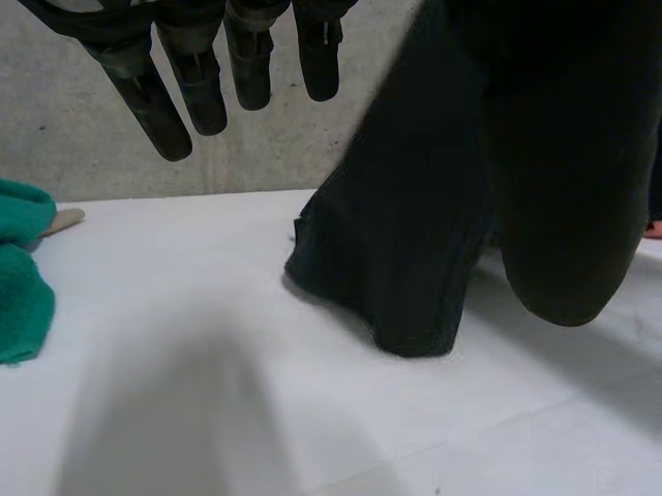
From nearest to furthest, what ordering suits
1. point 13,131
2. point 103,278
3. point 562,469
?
point 562,469
point 103,278
point 13,131

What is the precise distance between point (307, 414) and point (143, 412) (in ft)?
0.255

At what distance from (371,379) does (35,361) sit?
189 millimetres

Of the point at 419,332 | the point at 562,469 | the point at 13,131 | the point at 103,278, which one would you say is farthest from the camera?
the point at 13,131

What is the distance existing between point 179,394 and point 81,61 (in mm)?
502

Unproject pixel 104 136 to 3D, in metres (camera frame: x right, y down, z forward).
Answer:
(-0.310, -0.157, 0.551)

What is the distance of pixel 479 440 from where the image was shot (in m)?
0.180

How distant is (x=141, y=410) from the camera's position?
7.56 inches

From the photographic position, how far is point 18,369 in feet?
0.725

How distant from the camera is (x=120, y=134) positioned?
21.93 inches

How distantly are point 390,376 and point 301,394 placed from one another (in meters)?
0.050

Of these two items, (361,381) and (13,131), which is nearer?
(361,381)

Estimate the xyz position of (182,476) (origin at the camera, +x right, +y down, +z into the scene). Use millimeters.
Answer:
(-59, 89, 159)

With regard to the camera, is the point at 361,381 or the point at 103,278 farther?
the point at 103,278

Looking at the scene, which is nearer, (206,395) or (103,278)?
(206,395)

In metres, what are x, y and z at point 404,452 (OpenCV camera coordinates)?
(0.031, 0.086, 0.173)

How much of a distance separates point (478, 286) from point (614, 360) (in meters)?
0.112

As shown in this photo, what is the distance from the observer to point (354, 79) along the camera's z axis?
0.662 metres

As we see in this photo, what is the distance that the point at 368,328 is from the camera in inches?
10.55

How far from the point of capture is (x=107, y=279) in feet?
1.080

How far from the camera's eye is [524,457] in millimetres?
171

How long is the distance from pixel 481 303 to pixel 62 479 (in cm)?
27.0

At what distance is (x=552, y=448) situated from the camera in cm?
17.6
